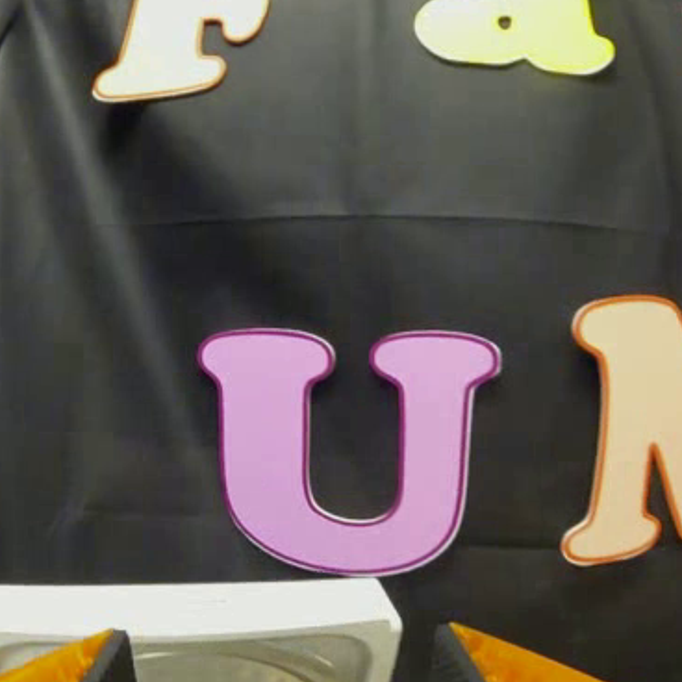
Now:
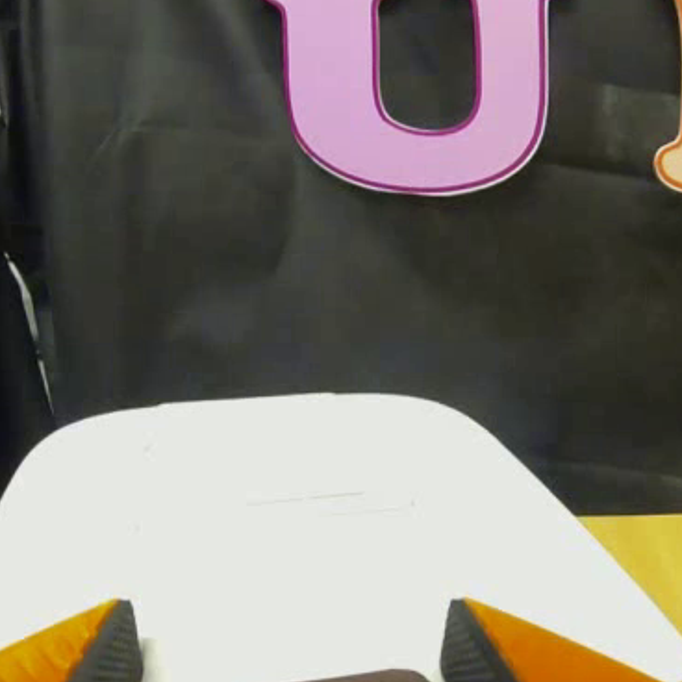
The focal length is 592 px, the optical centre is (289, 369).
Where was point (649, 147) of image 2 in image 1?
[559, 527]
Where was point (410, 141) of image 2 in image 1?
[337, 530]
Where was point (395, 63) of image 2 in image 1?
[324, 451]
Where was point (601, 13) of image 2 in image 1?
[525, 392]
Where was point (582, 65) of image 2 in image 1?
[503, 451]
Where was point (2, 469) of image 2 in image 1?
out of view
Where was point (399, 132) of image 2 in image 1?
[326, 521]
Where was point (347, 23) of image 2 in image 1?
[280, 412]
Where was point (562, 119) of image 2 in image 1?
[478, 511]
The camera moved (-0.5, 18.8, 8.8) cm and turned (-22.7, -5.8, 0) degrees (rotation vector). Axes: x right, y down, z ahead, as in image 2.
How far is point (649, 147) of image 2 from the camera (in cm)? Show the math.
Match in image 1: (559, 527)
Lens distortion: too large to triangulate
Depth by eye: about 43.0 cm
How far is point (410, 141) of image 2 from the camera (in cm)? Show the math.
Match in image 1: (337, 530)
Lens distortion: too large to triangulate
Depth by eye: about 50.1 cm
